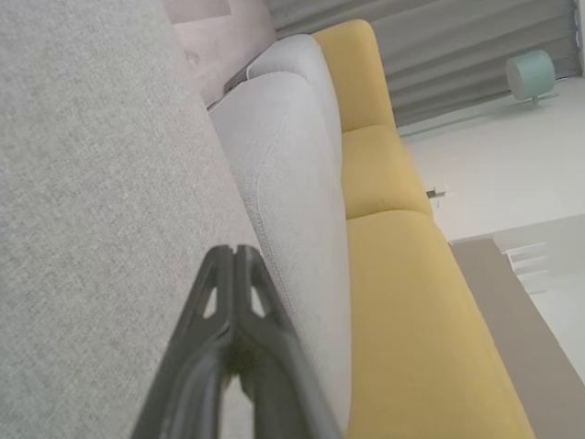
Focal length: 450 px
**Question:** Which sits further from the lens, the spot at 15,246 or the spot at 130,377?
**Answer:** The spot at 130,377

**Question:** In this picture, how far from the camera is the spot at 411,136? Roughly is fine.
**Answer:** 137 in

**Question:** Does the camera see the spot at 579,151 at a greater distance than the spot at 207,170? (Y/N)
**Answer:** Y

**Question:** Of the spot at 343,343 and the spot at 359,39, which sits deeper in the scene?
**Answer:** The spot at 359,39

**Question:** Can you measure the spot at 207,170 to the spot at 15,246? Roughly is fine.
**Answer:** 8 in

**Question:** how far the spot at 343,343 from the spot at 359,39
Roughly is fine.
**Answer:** 89 in

